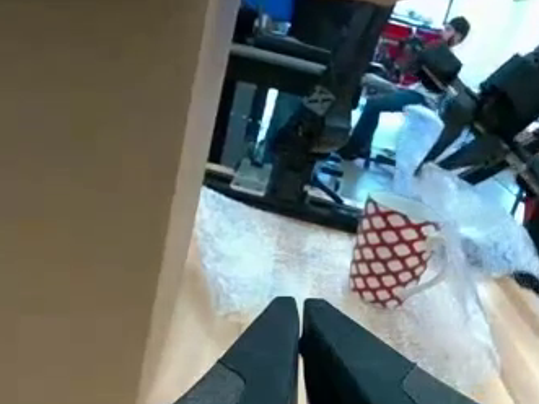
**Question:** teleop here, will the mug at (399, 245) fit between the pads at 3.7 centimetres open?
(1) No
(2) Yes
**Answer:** (1)

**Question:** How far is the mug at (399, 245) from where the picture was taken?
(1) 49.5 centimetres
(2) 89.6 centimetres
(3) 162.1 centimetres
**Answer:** (1)

